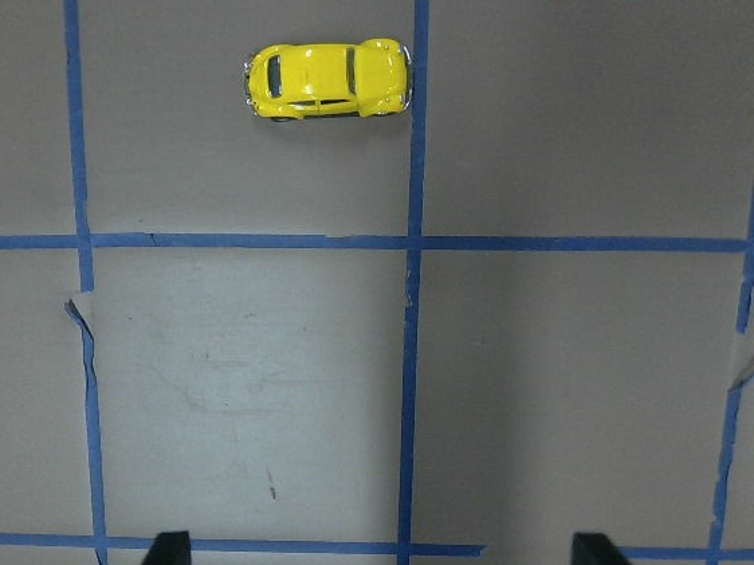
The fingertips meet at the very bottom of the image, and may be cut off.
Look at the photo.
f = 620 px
For a student exercise: find the displacement, in the gripper frame, from the fingertips to the car. Roughly is fine.
Left by 1 cm / up by 19 cm / forward by 27 cm
